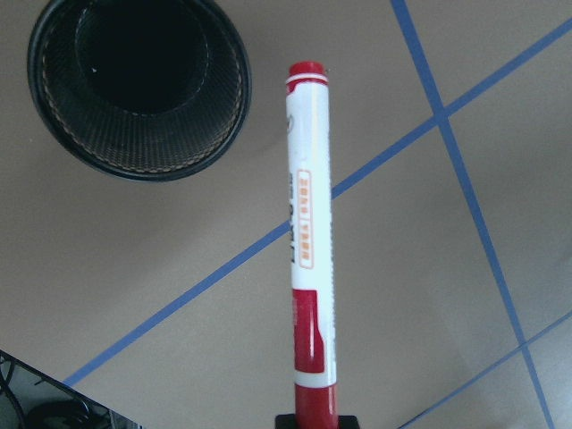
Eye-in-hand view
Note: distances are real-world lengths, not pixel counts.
A straight line from point (466, 183) to point (49, 315) would be 38.7 cm long.
In camera coordinates, point (88, 34) has a depth of 24.5 cm.
Given point (491, 236) and point (49, 315), the farther one from the lens is point (491, 236).
